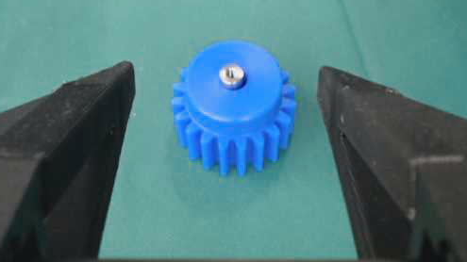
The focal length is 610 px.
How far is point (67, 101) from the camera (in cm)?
11.9
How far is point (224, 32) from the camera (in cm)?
37.8
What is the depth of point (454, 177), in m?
0.091
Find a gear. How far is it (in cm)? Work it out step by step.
Pixel: (232, 103)
Opposite edges: (233, 40), (233, 164)
Span in the image = 164 - 40 = 124 px
Physical span ≈ 6.4 cm
Depth = focal length × physical span / span in the image = 610 × 6.4 / 124 = 31.5 cm
